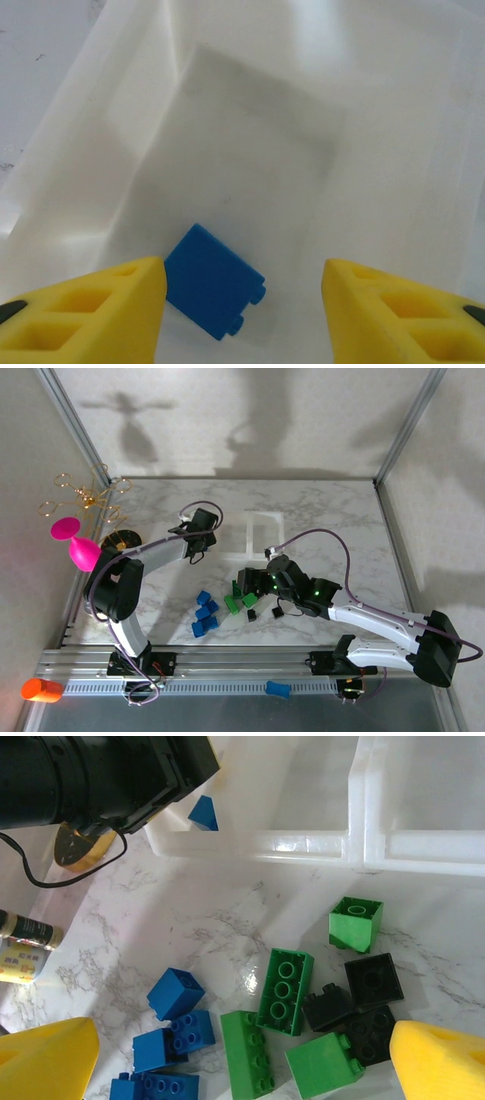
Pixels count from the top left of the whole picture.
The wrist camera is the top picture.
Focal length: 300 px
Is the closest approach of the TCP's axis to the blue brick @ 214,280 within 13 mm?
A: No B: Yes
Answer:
A
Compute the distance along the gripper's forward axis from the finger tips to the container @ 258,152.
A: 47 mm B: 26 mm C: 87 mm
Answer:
C
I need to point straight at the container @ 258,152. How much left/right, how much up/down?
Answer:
Right 7 mm and up 4 mm
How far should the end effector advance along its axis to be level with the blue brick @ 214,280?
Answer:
19 mm
